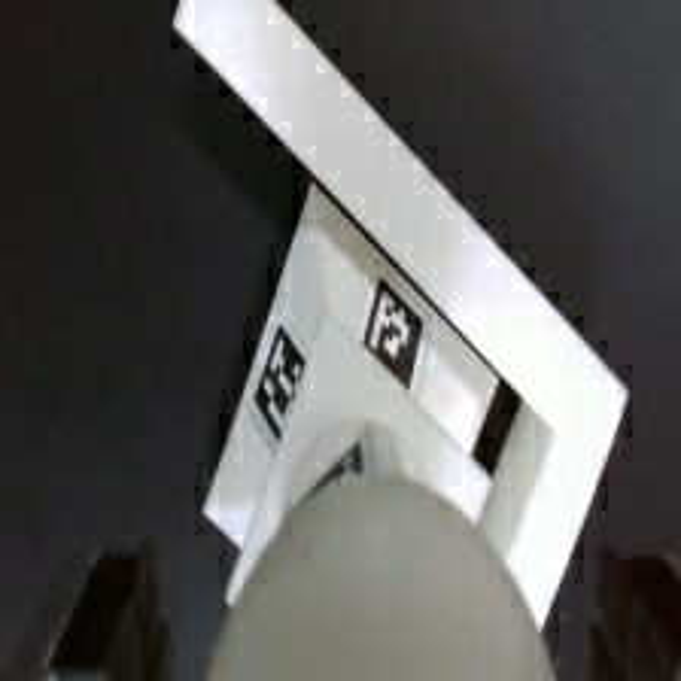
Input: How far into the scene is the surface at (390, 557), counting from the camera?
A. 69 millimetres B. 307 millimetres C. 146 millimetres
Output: A
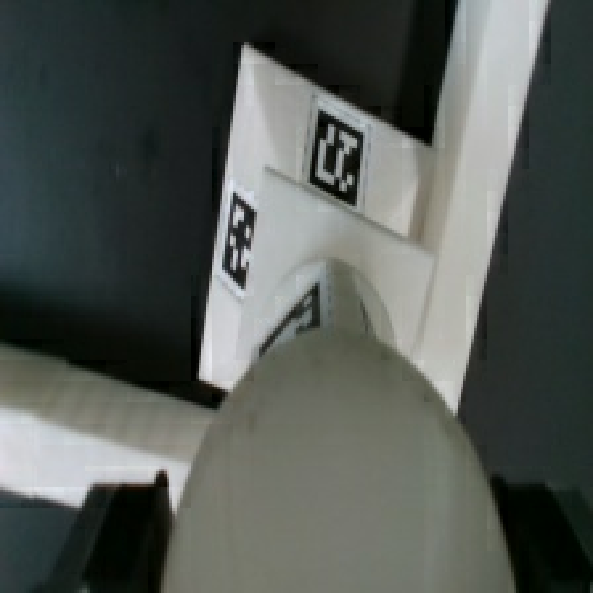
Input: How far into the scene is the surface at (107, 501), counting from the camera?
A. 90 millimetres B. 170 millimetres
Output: A
